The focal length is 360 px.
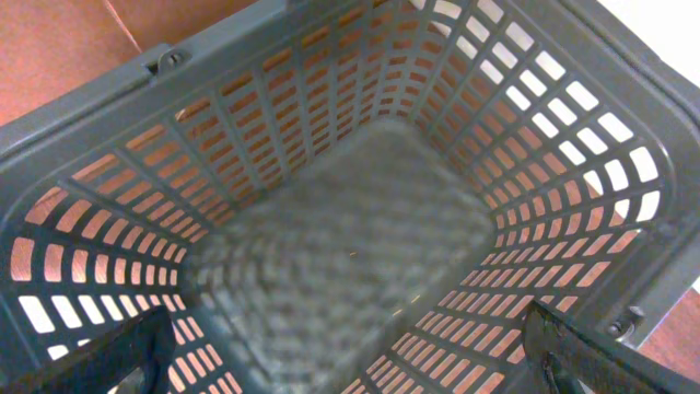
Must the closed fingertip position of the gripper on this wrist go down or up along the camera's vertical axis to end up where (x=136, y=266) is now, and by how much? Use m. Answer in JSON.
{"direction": "down", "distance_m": 0.029}

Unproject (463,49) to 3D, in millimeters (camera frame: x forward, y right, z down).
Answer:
(338, 107, -142)

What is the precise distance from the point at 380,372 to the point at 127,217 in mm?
280

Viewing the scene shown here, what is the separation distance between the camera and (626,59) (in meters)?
0.244

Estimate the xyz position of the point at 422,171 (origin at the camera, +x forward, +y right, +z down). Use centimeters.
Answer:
(47.8, 9.6, -3.6)

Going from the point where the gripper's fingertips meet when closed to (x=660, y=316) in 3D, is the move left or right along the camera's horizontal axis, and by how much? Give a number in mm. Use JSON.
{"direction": "right", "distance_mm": 168}

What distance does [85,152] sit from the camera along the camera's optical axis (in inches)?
8.58

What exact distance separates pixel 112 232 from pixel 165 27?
0.227m

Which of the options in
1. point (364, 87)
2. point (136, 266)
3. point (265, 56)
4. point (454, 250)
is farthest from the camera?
point (454, 250)

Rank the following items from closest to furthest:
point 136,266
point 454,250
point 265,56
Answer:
1. point 265,56
2. point 136,266
3. point 454,250

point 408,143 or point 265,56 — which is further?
point 408,143

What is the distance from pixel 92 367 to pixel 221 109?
0.233 metres

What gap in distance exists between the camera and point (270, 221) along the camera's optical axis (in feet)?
1.448

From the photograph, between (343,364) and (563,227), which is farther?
(343,364)

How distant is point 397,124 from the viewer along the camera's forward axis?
48.6 cm

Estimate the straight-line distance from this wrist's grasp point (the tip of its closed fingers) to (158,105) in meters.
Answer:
0.203

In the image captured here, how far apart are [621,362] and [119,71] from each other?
0.843 ft

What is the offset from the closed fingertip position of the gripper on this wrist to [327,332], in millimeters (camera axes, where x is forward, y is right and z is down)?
(316, -27, 122)

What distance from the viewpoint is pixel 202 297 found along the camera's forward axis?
41.0 centimetres

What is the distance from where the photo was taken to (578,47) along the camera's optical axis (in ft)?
0.855

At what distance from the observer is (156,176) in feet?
0.923

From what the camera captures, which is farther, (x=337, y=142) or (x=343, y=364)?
(x=337, y=142)

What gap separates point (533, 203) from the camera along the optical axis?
1.246 feet

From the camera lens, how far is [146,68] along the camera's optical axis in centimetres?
20.9

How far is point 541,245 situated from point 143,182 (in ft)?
1.164

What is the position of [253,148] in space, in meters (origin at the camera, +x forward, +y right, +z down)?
(0.344, -0.095, -0.048)

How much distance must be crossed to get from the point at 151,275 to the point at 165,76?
22.0cm
